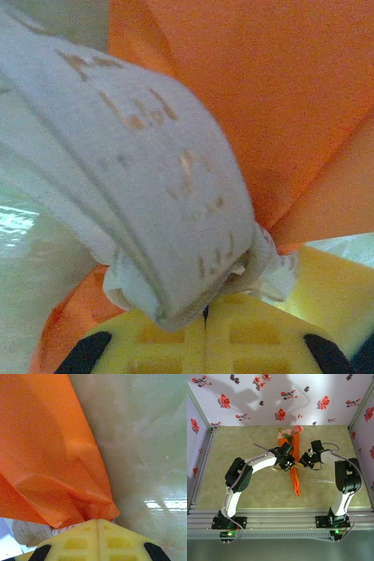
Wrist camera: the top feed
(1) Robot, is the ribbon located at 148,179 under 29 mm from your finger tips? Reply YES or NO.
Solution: NO
